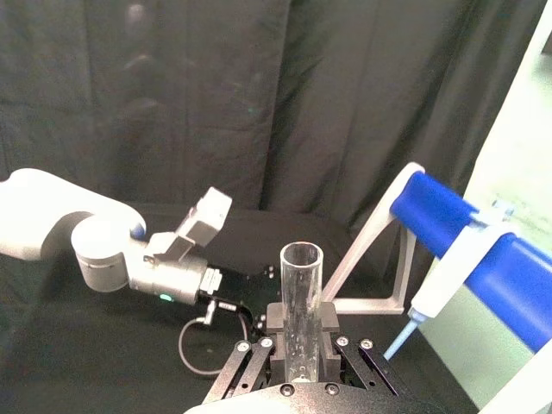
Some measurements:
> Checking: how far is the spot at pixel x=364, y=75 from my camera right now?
The spot at pixel x=364, y=75 sits about 0.726 meters away.
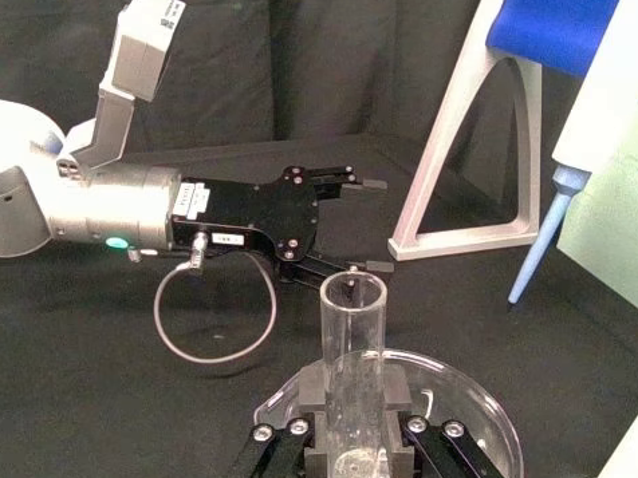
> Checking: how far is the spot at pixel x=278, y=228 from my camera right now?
The spot at pixel x=278, y=228 sits about 0.349 meters away.
